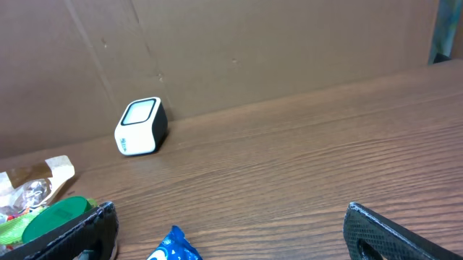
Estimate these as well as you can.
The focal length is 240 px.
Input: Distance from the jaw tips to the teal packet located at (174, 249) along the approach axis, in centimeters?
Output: 9.9 cm.
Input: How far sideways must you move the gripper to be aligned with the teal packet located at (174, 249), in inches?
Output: 2.3 in left, more or less.
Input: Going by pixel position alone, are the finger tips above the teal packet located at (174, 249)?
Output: Yes.
